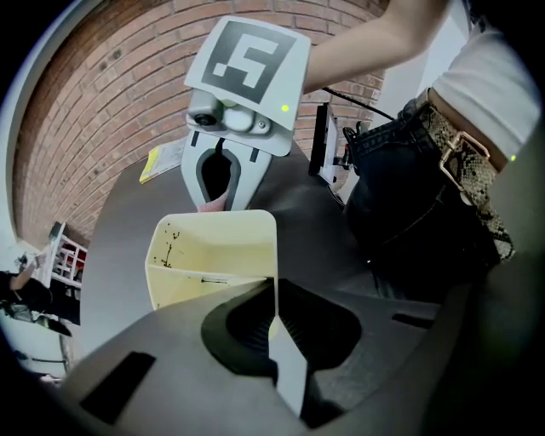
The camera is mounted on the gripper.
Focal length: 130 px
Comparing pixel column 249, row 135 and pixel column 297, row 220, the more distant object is pixel column 297, row 220.
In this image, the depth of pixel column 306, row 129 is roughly 537 millimeters.
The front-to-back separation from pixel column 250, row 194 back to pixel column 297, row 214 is 102 millimeters.
